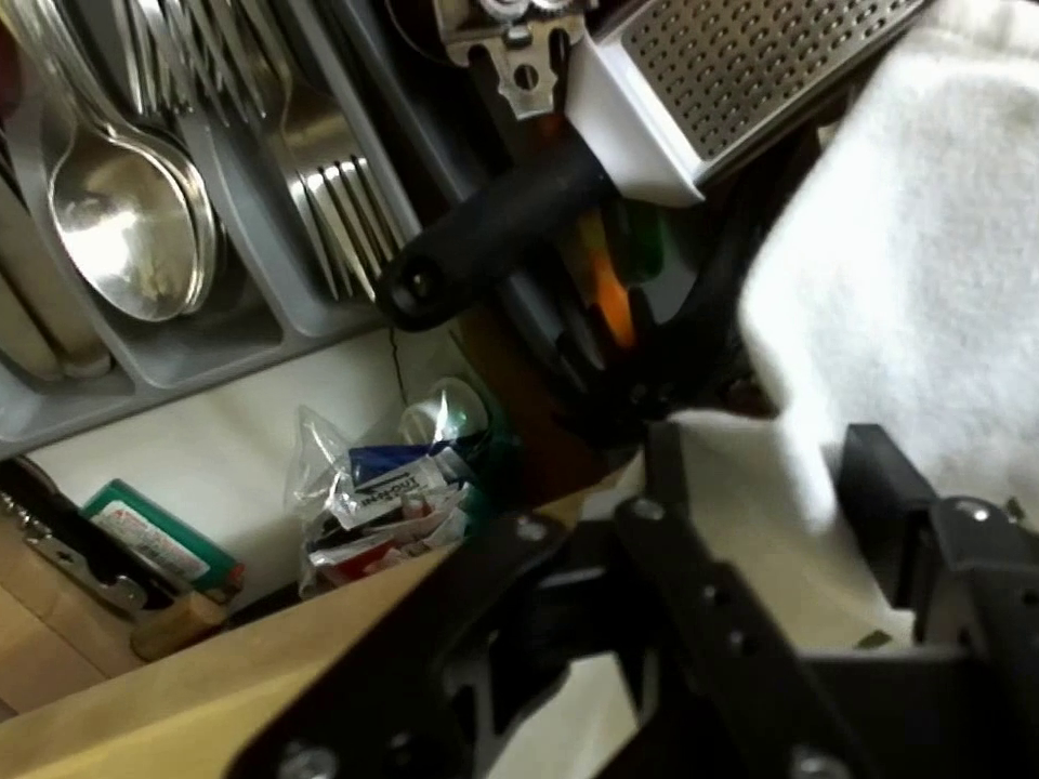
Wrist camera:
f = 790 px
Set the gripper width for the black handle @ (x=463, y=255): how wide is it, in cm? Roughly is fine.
3 centimeters.
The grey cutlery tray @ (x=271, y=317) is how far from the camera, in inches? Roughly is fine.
12 inches.
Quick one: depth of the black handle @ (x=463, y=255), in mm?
268 millimeters.
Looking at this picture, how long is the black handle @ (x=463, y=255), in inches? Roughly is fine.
4 inches.
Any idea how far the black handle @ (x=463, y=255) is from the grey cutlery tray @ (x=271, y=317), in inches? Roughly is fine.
4 inches.
